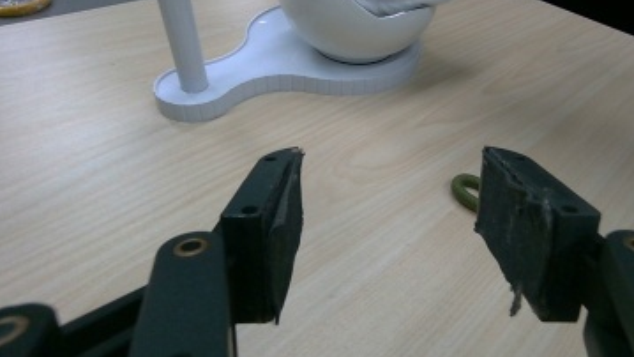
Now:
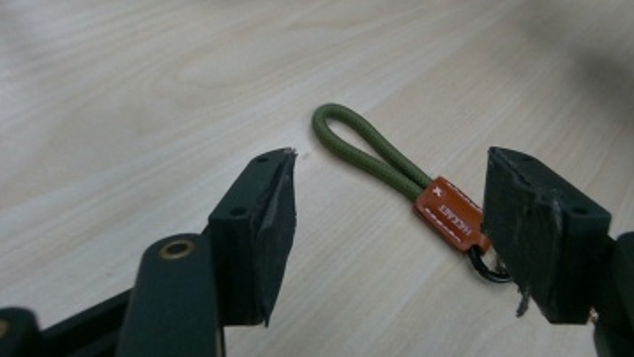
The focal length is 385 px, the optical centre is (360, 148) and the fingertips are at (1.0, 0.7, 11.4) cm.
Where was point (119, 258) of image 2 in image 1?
[334, 286]
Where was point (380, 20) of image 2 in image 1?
[483, 114]
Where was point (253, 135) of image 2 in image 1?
[410, 199]
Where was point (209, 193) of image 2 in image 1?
[386, 241]
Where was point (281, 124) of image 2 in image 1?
[428, 191]
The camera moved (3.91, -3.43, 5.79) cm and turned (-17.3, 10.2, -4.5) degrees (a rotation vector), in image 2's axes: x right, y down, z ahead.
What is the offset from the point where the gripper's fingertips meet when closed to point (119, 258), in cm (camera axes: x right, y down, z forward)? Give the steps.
Same point in image 1: (334, 286)
Lens distortion: small
Without the rotation = (334, 286) rotated by (17.3, -10.2, 4.5) degrees = (261, 161)
Shift in x = 261 − 119 = 142 px
Pixels from centre = 261 − 360 = -99 px
Depth = (focal length × move right − pixels from centre × move ahead) ÷ shift = (385 × 3.91 − (-99) × 5.79) ÷ 142 = (1505.35 − (-573.21)) ÷ 142 = 2078.56 ÷ 142 = 14.6 cm
Right of the camera = (x − centre x) × depth ÷ focal length = (119 − 360) × 14.6 ÷ 385 = -9.1 cm
Down from the camera = (y − centre y) × depth ÷ focal length = (258 − 148) × 14.6 ÷ 385 = 4.2 cm
Offset = (right, down, depth) − fingertips = (-9.1, 4.2, 14.6) − (1.0, 0.7, 11.4) = (-10.1, 3.5, 3.2) cm
Between the fingers? no
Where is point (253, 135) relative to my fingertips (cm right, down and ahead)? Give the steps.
Same point in image 1: (410, 199)
Lens distortion: small
Without the rotation = (410, 199) rotated by (17.3, -10.2, 4.5) degrees = (341, 83)
Shift in x = 341 − 253 = 88 px
Pixels from centre = 341 − 360 = -19 px
Depth = (focal length × move right − pixels from centre × move ahead) ÷ shift = (385 × 3.91 − (-19) × 5.79) ÷ 88 = (1505.35 − (-110.01)) ÷ 88 = 1615.36 ÷ 88 = 18.4 cm
Right of the camera = (x − centre x) × depth ÷ focal length = (253 − 360) × 18.4 ÷ 385 = -5.1 cm
Down from the camera = (y − centre y) × depth ÷ focal length = (135 − 148) × 18.4 ÷ 385 = -0.6 cm
Offset = (right, down, depth) − fingertips = (-5.1, -0.6, 18.4) − (1.0, 0.7, 11.4) = (-6.1, -1.3, 7.0) cm
Between the fingers? no
